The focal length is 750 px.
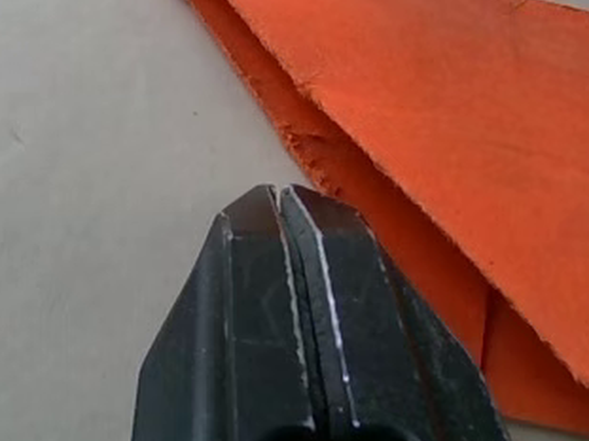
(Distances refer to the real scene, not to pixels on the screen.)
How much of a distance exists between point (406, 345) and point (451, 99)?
0.051 metres

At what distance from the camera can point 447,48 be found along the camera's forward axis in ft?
0.378

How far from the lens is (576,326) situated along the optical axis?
9.1 cm

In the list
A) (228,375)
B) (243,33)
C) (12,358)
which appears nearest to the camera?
(228,375)

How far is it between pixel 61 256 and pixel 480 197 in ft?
0.180

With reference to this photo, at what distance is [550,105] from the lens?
111 millimetres

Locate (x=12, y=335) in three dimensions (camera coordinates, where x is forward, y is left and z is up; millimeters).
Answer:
(90, 35, -14)

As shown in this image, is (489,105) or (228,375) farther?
(489,105)

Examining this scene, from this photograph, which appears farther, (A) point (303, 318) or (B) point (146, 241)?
(B) point (146, 241)

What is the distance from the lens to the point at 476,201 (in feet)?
0.324

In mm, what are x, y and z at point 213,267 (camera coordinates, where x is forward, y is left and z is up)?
(72, 8, -4)

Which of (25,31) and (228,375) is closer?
(228,375)

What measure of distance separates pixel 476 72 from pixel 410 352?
0.195ft

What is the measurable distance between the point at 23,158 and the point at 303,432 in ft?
0.210

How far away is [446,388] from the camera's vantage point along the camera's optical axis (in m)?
0.066

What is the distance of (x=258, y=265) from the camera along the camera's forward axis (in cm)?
7.1

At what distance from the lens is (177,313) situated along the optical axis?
7.2cm

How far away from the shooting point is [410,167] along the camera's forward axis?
99 millimetres

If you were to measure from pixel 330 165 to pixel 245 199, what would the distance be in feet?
0.082

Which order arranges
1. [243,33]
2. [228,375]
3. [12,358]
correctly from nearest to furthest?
[228,375] → [12,358] → [243,33]

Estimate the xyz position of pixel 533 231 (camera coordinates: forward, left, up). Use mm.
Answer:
(98, -30, -1)

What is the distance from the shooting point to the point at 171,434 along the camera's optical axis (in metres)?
0.060

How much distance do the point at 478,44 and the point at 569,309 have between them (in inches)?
1.80
